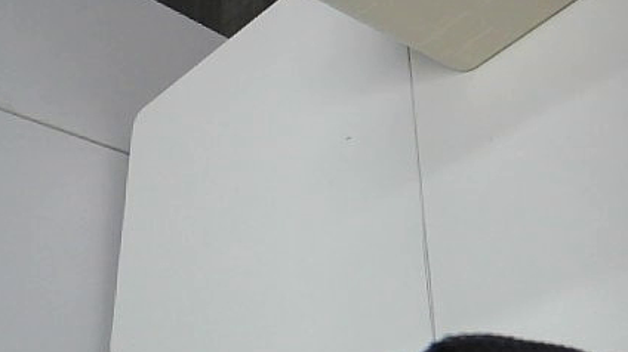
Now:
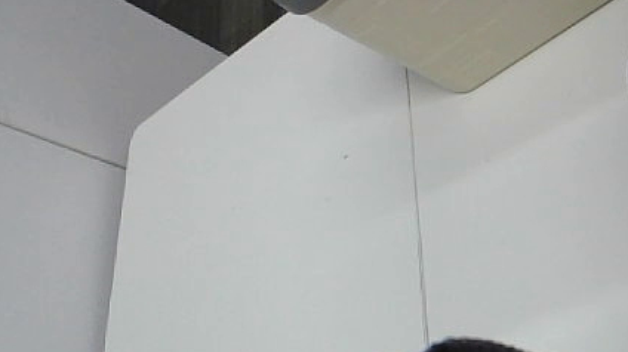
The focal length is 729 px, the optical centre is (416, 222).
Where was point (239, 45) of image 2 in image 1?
[239, 26]
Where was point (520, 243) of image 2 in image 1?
[527, 223]
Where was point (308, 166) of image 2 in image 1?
[311, 148]
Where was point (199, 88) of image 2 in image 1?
[199, 71]
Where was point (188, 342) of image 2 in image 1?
[194, 327]
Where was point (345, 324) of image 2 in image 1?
[351, 307]
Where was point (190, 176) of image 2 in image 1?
[192, 161]
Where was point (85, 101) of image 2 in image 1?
[85, 86]
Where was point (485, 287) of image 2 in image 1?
[491, 268]
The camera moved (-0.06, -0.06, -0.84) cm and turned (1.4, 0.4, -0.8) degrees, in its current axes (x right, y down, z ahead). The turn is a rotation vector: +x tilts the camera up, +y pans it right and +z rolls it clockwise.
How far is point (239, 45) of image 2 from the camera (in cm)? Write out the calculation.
Same point in image 1: (239, 26)
Lens distortion: small
Without the rotation = (239, 26) rotated by (-1.4, -0.4, 0.8) degrees = (237, 42)
Disparity in y = 42 - 45 = -3 px, too small to triangulate
Estimated depth ≈ 271.2 cm
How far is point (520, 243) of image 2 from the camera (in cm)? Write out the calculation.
Same point in image 1: (527, 223)
Lens distortion: small
Without the rotation = (527, 223) rotated by (-1.4, -0.4, 0.8) degrees = (522, 242)
Disparity in x = 522 - 520 = 2 px, too small to triangulate
Estimated depth ≈ 61.7 cm
